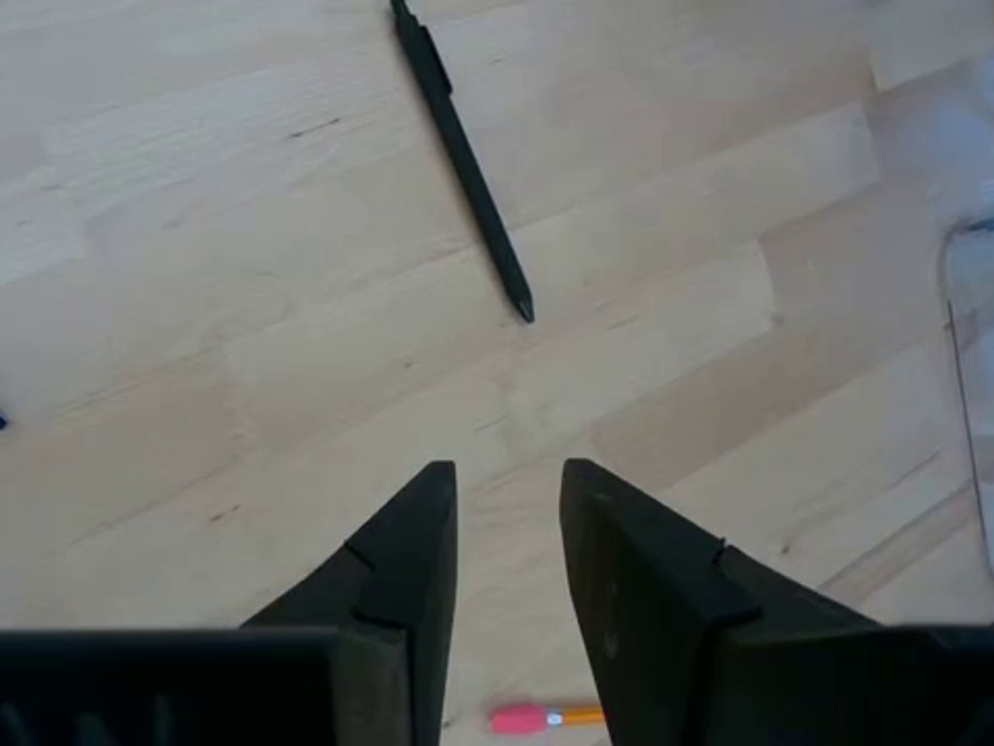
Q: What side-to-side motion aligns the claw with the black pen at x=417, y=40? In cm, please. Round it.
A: With respect to the gripper tips, the lateral displacement of the black pen at x=417, y=40 is 2 centimetres left.
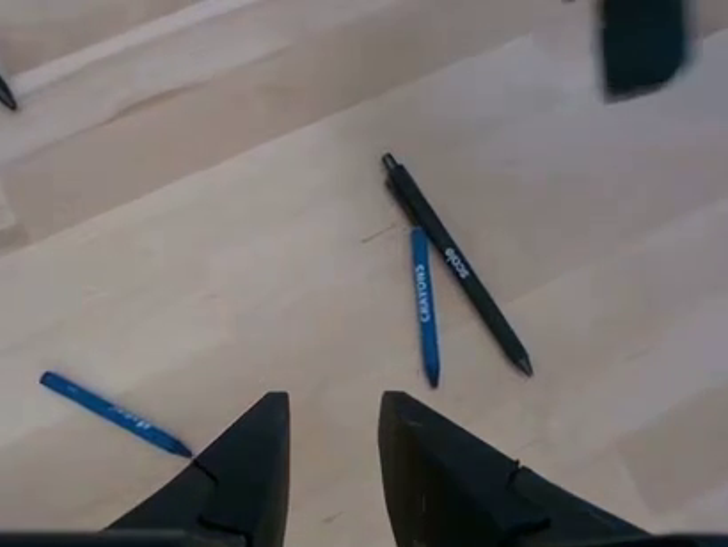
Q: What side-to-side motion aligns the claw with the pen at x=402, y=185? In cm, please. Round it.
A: With respect to the gripper tips, the lateral displacement of the pen at x=402, y=185 is 6 centimetres right.
